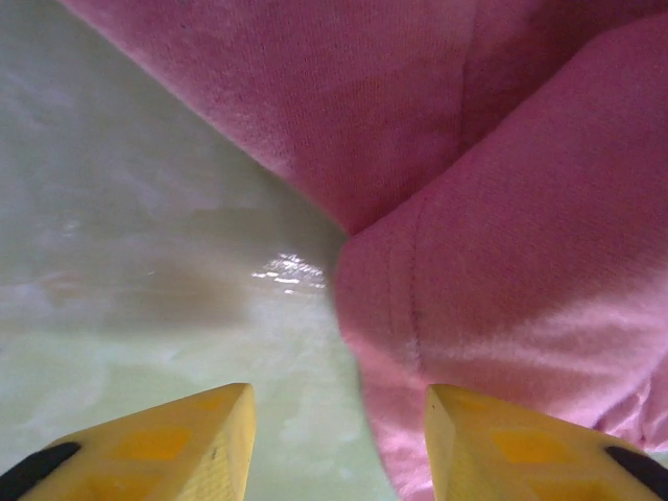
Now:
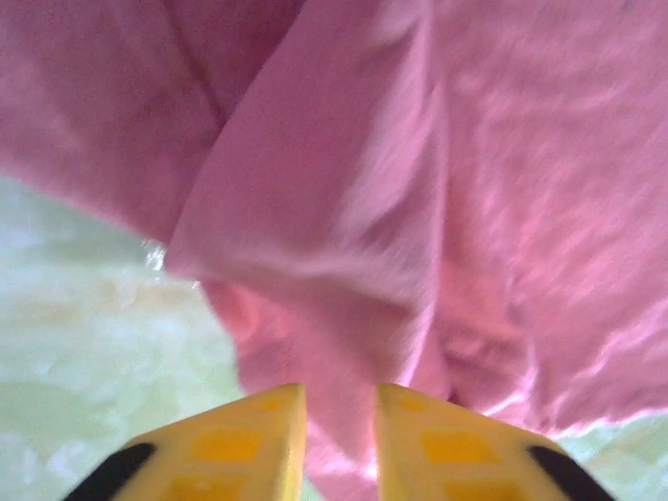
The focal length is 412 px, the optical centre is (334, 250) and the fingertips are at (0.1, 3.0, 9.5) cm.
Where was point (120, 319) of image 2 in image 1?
[272, 304]
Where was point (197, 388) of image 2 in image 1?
[325, 387]
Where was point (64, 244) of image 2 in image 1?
[240, 212]
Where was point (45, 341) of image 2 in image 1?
[180, 323]
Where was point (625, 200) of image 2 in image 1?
out of view
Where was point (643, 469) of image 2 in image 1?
out of view
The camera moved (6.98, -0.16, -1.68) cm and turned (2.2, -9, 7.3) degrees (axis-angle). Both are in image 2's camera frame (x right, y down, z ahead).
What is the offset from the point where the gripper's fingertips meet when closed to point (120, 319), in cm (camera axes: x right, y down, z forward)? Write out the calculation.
Same point in image 1: (272, 304)
Lens distortion: small
With the camera's turn undone = (272, 304) rotated by (-2.2, 9, -7.3) degrees = (345, 323)
Parallax in x = 345 - 120 = 225 px
Pixels from centre = 345 - 334 = 11 px
Depth = (focal length × move right - pixels from centre × move ahead) / parallax = (412 × 6.98 - 11 × (-1.68)) / 225 = (2875.76 - (-18.48)) / 225 = 2894.24 / 225 = 12.9 cm
Right of the camera = (x - centre x) × depth / focal length = (120 - 334) × 12.9 / 412 = -6.7 cm
Down from the camera = (y - centre y) × depth / focal length = (319 - 250) × 12.9 / 412 = 2.2 cm
Offset = (right, down, depth) - fingertips = (-6.7, 2.2, 12.9) - (0.1, 3.0, 9.5) = (-6.8, -0.8, 3.4) cm
Between the fingers? no
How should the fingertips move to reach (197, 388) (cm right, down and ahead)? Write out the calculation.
Same point in image 1: (325, 387)
Lens distortion: small
With the camera's turn undone = (325, 387) rotated by (-2.2, 9, -7.3) degrees = (409, 402)
Parallax in x = 409 - 197 = 212 px
Pixels from centre = 409 - 334 = 75 px
Depth = (focal length × move right - pixels from centre × move ahead) / parallax = (412 × 6.98 - 75 × (-1.68)) / 212 = (2875.76 - (-126)) / 212 = 3001.76 / 212 = 14.2 cm
Right of the camera = (x - centre x) × depth / focal length = (197 - 334) × 14.2 / 412 = -4.7 cm
Down from the camera = (y - centre y) × depth / focal length = (388 - 250) × 14.2 / 412 = 4.8 cm
Offset = (right, down, depth) - fingertips = (-4.7, 4.8, 14.2) - (0.1, 3.0, 9.5) = (-4.8, 1.8, 4.7) cm
Between the fingers? no
